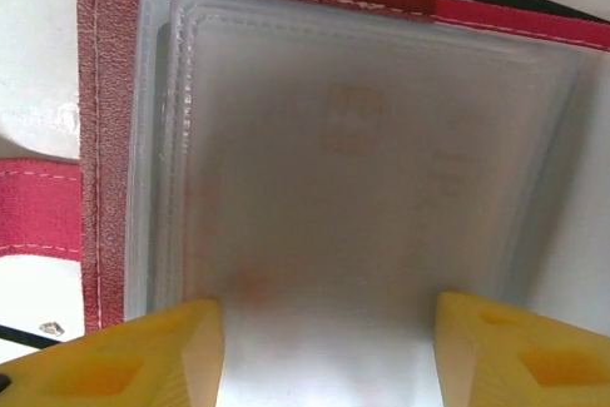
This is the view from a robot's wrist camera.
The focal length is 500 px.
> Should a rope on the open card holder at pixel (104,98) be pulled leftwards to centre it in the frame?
no
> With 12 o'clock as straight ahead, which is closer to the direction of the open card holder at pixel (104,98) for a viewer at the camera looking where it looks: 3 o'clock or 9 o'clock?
9 o'clock
